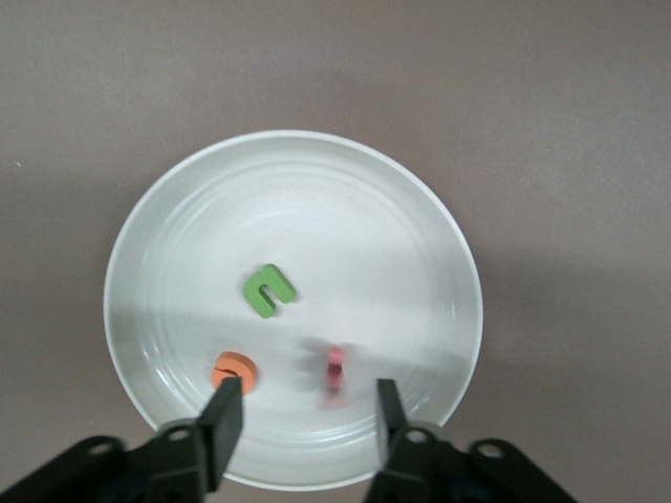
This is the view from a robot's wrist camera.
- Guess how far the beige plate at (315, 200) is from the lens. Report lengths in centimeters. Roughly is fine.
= 22
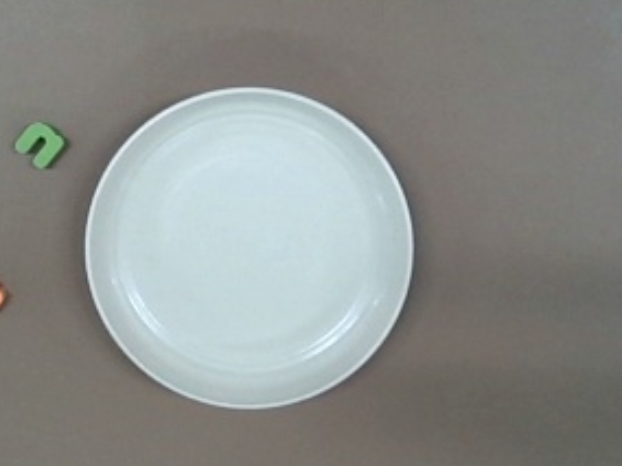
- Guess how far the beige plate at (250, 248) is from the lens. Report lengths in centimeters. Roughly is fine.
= 53
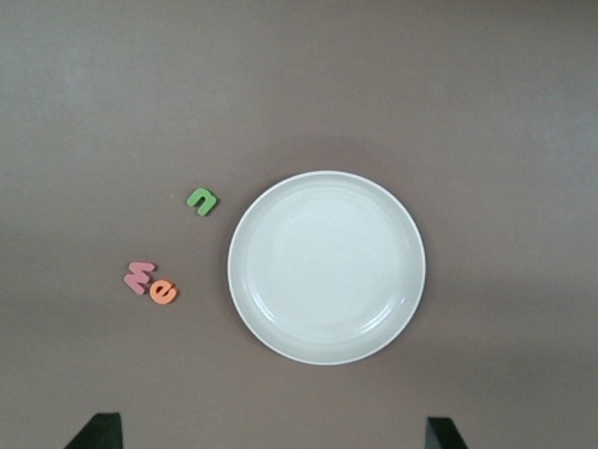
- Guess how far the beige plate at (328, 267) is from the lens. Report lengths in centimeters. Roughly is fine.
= 53
